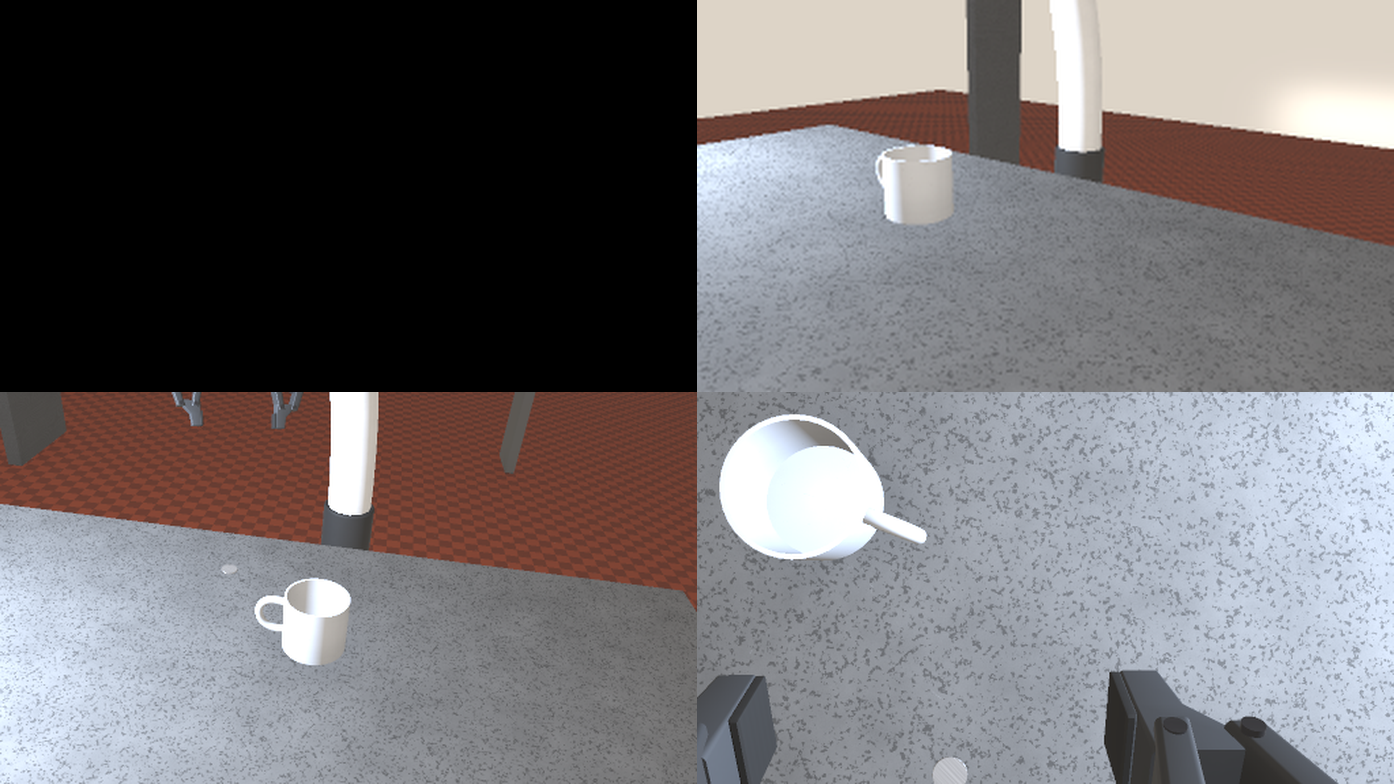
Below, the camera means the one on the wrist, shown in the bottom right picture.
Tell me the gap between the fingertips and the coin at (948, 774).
around 0.282 meters

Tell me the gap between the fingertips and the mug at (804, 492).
around 0.290 meters

